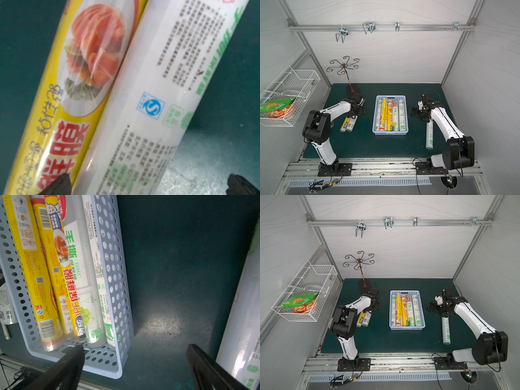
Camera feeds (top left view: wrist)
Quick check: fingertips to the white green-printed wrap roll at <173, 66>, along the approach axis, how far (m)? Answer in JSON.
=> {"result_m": 0.008}
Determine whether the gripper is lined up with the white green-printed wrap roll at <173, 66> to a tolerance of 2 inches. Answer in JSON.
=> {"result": false}
